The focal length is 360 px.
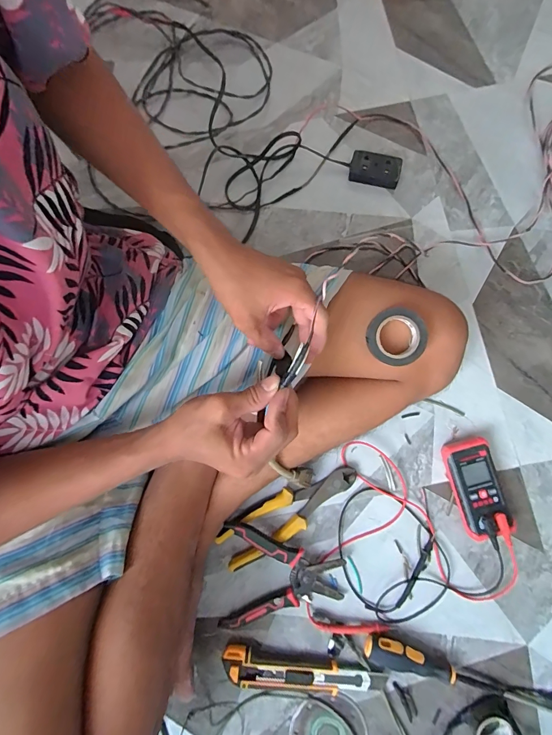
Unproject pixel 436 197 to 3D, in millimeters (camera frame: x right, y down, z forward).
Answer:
(258, -273, 554)

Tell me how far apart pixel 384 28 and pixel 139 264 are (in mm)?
633

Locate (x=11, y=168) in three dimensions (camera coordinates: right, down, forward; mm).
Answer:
(-161, -123, 229)

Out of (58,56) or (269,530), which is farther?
(269,530)

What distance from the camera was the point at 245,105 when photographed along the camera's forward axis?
596 millimetres

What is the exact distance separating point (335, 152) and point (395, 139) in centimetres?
10.8

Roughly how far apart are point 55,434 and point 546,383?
2.015ft

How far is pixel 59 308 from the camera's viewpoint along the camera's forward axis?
29.4 cm

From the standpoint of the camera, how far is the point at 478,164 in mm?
555

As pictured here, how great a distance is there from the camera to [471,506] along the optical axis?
462 millimetres

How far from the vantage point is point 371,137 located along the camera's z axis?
57.8cm

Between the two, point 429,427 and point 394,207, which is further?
point 394,207

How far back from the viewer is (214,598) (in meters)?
0.491

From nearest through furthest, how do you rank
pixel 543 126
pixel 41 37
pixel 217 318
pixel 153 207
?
pixel 41 37 < pixel 153 207 < pixel 217 318 < pixel 543 126

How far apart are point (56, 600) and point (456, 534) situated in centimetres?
45.6

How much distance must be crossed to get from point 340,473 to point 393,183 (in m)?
0.444

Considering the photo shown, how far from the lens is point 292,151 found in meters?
0.561

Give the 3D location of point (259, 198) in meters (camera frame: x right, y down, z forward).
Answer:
(-0.024, -0.270, 0.569)

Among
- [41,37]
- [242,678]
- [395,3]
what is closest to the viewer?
[41,37]

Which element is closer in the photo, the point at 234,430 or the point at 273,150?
the point at 234,430

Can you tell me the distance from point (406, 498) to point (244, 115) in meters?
0.653

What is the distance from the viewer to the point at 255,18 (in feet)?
2.058

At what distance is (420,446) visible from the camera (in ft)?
1.641
